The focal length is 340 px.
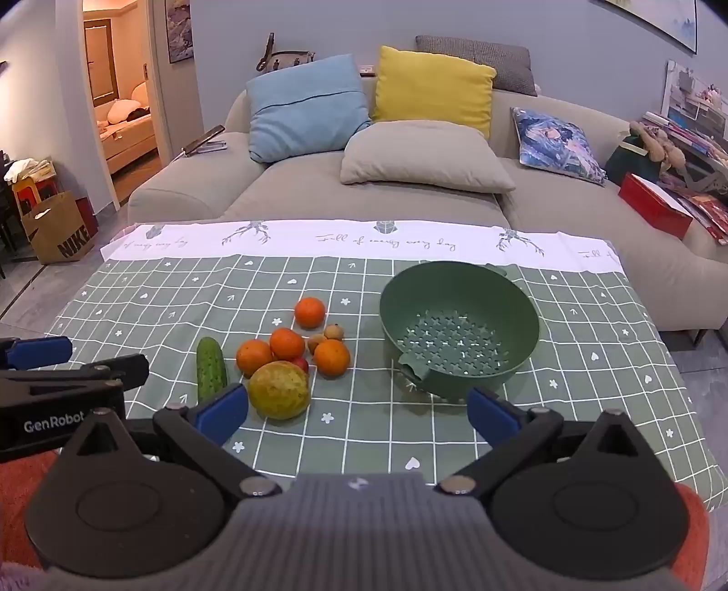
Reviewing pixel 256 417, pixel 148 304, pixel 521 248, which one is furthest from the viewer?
pixel 521 248

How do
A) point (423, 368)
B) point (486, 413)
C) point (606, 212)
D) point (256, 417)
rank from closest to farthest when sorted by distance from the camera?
point (486, 413), point (423, 368), point (256, 417), point (606, 212)

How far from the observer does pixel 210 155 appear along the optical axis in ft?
3.093

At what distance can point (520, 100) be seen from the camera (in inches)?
41.59

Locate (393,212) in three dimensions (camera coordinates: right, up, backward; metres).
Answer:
(0.074, 0.210, -0.734)

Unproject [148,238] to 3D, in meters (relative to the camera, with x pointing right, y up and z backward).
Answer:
(-0.510, 0.165, -0.696)

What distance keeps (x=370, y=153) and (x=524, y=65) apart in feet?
2.974

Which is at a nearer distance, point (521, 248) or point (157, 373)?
point (157, 373)

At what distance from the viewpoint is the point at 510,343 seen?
1.350ft

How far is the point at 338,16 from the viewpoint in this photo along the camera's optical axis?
3.404 ft

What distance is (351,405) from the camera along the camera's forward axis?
0.375 m

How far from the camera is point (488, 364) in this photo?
414 millimetres

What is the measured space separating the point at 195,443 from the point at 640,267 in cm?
99.4

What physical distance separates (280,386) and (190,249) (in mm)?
460

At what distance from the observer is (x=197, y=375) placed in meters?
0.373

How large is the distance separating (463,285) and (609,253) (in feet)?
1.481

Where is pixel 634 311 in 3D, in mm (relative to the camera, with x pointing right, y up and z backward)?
(497, -9, -470)

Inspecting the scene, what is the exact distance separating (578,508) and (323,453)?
31.8 centimetres

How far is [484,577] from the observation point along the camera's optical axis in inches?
1.37

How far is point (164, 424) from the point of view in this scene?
0.075 metres

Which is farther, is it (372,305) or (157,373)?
(372,305)

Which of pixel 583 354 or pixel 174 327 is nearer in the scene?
pixel 583 354

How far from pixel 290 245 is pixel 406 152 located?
0.405m
